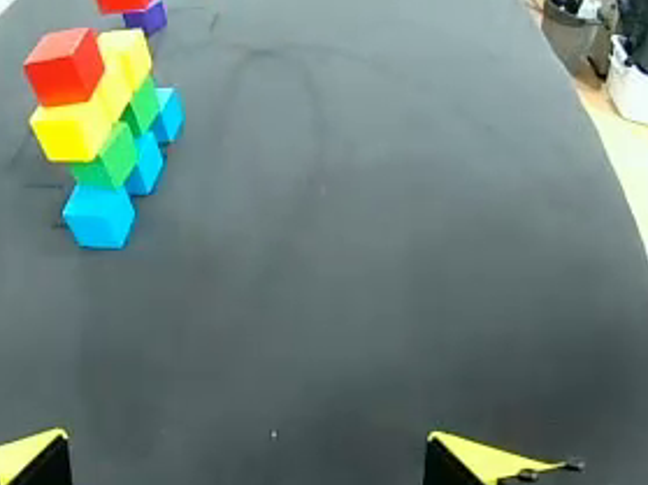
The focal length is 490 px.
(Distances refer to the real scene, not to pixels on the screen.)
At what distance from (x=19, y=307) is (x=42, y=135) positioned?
106 millimetres

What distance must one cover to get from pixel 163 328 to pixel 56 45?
16.1 centimetres

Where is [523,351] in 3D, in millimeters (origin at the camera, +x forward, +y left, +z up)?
(241, -108, -56)

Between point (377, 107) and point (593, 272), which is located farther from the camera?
point (377, 107)

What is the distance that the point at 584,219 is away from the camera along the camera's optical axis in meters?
0.299

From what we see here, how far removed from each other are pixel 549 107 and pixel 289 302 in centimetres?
28.1

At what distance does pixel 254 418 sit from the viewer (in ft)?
0.714

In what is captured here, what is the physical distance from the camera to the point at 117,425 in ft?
0.692

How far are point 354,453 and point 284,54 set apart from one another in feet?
1.085

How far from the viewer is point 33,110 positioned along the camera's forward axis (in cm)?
37.0

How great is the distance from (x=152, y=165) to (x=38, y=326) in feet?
0.413

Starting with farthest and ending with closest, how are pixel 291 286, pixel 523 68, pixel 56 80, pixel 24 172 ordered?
pixel 523 68 > pixel 24 172 > pixel 291 286 > pixel 56 80

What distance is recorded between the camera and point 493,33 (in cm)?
44.6

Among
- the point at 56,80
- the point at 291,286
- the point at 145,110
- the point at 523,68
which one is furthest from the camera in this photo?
the point at 523,68

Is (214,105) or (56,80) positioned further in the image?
(214,105)

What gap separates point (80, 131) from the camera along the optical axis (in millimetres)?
222

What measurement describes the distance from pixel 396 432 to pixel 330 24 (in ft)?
1.232

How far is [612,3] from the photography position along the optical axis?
1546 mm

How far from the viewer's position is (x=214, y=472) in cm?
20.1

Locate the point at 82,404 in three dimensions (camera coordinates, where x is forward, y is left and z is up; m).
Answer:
(0.216, 0.120, -0.083)

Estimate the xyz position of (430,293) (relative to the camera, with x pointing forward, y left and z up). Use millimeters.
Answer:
(262, -59, -27)

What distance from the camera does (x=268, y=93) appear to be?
1.211ft

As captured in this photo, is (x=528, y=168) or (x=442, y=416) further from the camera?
(x=528, y=168)
